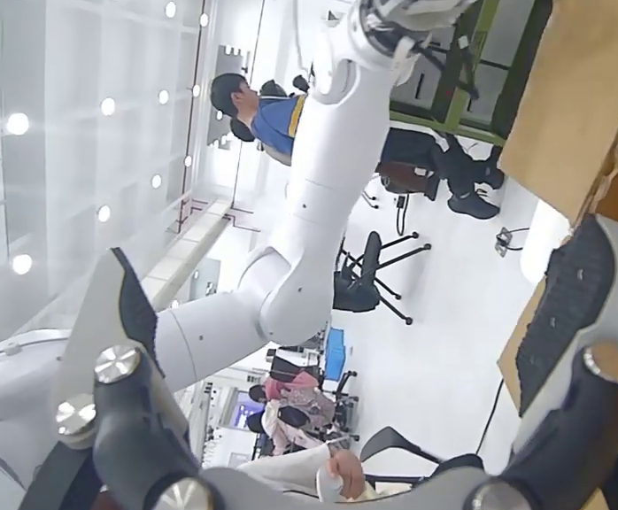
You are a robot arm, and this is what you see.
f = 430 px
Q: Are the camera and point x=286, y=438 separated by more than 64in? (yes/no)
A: Yes
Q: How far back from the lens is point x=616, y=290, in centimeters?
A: 7.3cm
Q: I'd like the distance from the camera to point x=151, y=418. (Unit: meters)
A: 0.077m
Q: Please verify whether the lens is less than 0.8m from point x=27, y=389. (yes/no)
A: Yes
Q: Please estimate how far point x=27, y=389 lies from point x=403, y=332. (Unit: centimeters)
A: 291.2cm
